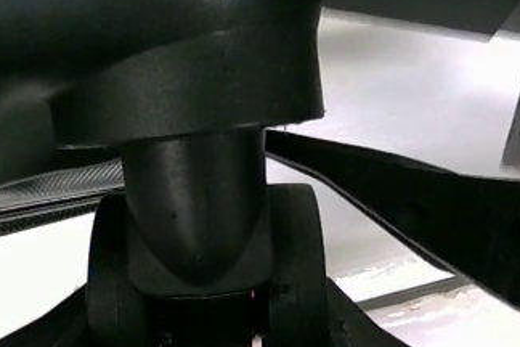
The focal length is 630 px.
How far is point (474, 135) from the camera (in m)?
0.341
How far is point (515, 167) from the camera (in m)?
0.170
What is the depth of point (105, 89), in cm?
9.5
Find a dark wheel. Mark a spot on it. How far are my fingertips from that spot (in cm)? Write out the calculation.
Where the fingertips would meet: pixel (216, 287), depth ~ 14.9 cm
Dark wheel: pixel (297, 299), depth ~ 11.4 cm
Ahead = object depth - fingertip depth = 11.4 - 14.9 = -3.5 cm
Right of the fingertips ~ 1.6 cm
Down from the fingertips ~ -0.2 cm
Distance = sqrt(ahead**2 + right**2 + down**2) = sqrt((-3.5)**2 + 1.6**2 + (-0.2)**2) = 3.9 cm
